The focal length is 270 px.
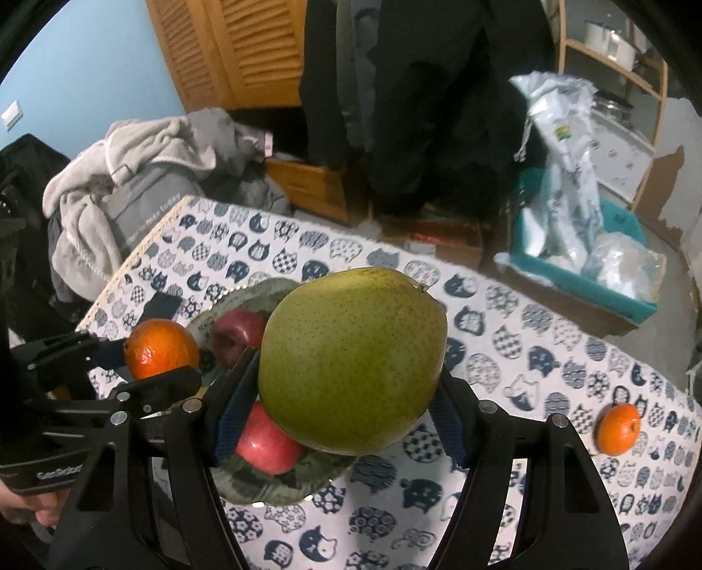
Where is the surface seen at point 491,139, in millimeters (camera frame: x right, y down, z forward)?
(276, -263, 385)

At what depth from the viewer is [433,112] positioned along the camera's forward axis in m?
0.37

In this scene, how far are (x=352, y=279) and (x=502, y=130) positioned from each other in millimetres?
468

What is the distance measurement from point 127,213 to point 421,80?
589 millimetres

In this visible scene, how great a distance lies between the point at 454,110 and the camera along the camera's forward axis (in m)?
0.39

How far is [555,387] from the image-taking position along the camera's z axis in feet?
0.70

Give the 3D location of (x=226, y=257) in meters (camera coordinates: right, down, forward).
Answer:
(-0.179, -0.042, 0.404)

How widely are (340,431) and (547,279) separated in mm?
425

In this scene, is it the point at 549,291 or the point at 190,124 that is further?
the point at 190,124

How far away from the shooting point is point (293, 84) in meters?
0.54

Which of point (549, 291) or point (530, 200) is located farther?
point (530, 200)

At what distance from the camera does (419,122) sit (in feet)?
1.26

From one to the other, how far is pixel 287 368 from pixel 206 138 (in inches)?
27.55

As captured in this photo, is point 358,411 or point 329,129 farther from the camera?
point 329,129

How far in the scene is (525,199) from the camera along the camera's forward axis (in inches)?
15.39

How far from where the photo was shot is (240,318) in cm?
26.8

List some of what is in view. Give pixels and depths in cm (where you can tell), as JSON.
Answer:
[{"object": "teal bin", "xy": [614, 262]}, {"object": "loose small orange", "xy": [618, 427]}, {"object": "held orange", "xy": [159, 348], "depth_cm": 11.9}, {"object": "big green pear", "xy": [351, 359], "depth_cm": 7.1}]

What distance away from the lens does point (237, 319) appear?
26.6 centimetres
